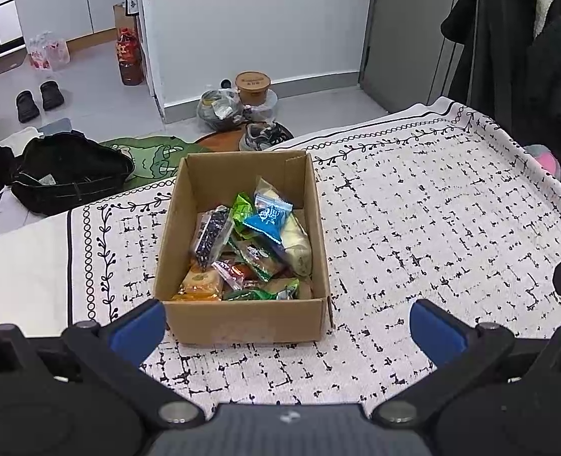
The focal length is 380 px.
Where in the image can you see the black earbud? I can't see the black earbud here.
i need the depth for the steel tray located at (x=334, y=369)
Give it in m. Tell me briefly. I can't spot any steel tray.
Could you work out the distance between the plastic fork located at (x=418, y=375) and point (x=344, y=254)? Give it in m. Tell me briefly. No plastic fork in view, so I can't say.
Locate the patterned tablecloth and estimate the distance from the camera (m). (x=418, y=230), 0.475 m
